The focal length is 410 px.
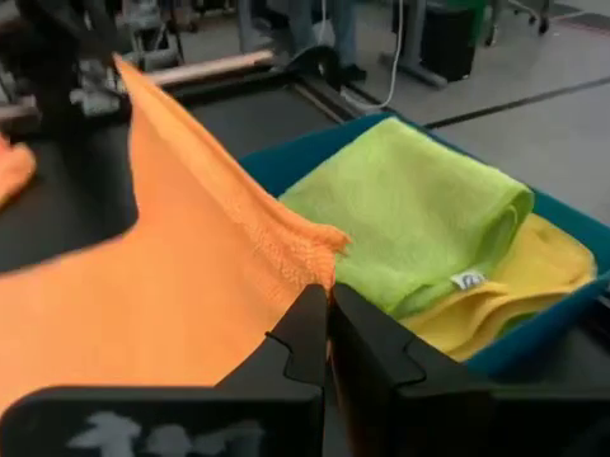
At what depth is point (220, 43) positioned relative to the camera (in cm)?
306.0

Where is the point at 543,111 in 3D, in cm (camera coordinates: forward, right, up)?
(243.2, 138.2, 68.3)

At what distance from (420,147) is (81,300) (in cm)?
29.7

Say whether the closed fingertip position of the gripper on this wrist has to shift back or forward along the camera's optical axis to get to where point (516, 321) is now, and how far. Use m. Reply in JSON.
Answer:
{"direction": "forward", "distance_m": 0.152}

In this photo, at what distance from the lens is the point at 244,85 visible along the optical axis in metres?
0.634

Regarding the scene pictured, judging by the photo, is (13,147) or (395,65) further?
(395,65)

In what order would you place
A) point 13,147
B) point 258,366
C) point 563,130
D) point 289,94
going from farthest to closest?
1. point 563,130
2. point 289,94
3. point 13,147
4. point 258,366

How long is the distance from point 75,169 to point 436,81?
2690 mm

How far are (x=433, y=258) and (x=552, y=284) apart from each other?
0.237 feet

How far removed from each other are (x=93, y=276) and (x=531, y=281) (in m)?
0.327

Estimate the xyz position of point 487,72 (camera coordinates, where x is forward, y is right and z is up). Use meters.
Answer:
(2.873, 1.254, 1.074)

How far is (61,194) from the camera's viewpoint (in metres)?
0.432

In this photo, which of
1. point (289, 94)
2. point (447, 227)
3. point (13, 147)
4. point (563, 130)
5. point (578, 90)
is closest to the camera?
point (447, 227)

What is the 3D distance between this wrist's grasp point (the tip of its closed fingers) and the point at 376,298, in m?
0.160

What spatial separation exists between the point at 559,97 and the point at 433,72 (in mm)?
773

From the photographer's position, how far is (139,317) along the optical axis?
29.3 centimetres

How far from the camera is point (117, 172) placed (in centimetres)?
46.6

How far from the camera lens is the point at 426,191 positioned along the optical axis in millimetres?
322

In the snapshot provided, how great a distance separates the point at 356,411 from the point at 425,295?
0.202m

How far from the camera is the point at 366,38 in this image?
3.489 m

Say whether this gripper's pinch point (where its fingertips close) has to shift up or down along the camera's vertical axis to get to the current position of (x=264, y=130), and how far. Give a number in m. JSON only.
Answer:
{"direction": "up", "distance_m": 0.148}

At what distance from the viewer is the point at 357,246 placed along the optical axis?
30.2cm

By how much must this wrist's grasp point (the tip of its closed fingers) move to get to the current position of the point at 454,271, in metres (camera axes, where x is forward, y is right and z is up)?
(0.175, 0.097, -0.010)

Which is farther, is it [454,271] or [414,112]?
[414,112]

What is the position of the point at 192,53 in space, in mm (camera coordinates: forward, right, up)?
(2925, -819, 1267)

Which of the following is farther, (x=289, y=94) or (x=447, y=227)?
(x=289, y=94)

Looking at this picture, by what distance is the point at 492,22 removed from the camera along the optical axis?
3.338 m
